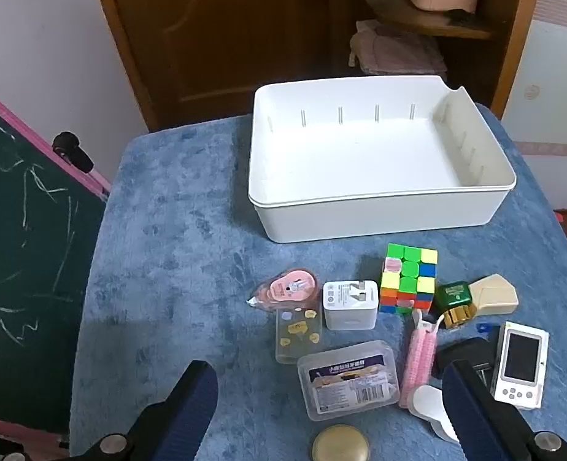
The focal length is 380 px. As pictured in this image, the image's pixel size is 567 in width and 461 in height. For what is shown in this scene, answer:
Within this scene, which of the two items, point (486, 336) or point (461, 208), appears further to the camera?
point (461, 208)

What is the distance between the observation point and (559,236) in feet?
1.345

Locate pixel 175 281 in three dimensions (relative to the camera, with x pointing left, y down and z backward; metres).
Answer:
(0.132, 0.059, -0.443)

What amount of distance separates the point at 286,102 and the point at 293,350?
36.5cm

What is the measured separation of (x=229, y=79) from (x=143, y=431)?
61.29 inches

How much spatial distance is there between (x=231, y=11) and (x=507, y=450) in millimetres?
1471

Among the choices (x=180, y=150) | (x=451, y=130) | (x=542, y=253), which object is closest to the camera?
(x=542, y=253)

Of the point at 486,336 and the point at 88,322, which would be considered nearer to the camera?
the point at 486,336

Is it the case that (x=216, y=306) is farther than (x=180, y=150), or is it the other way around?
(x=180, y=150)

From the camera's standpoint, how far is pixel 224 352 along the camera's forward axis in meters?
0.382

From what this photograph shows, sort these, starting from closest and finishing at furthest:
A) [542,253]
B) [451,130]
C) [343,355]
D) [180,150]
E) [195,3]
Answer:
[343,355] < [542,253] < [451,130] < [180,150] < [195,3]

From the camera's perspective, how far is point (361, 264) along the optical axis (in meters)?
0.425

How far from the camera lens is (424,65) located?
102.9cm

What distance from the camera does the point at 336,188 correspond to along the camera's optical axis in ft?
1.643

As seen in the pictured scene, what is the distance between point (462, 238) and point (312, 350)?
237 mm

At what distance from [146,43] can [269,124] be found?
1074 millimetres

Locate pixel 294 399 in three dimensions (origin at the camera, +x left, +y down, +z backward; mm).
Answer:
(-9, 165, -342)

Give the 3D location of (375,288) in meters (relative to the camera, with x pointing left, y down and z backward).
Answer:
(-0.088, 0.055, -0.349)

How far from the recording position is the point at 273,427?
32.8cm

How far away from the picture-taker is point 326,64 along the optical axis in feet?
4.659

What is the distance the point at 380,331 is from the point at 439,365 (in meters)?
0.073

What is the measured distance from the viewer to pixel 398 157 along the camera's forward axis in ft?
1.717

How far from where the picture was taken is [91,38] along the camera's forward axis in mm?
1090
